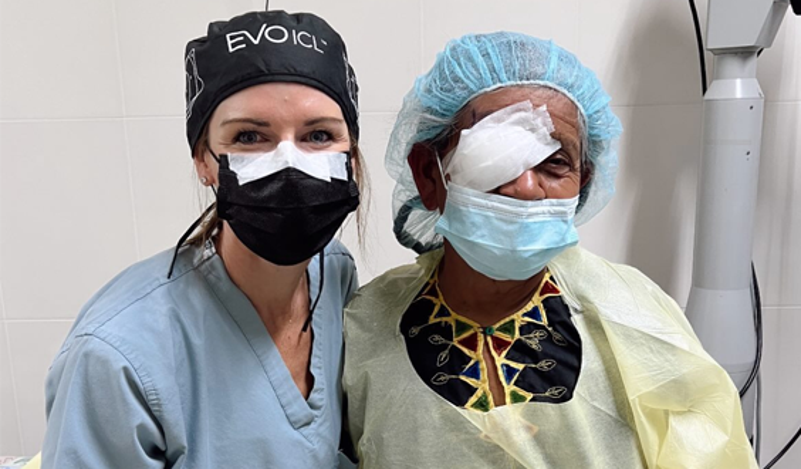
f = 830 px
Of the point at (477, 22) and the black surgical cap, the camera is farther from the point at (477, 22).
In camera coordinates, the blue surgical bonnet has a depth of 826 mm.
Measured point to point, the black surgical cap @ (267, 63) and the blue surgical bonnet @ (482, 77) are 213 mm apart.
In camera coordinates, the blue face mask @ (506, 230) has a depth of 798 mm.
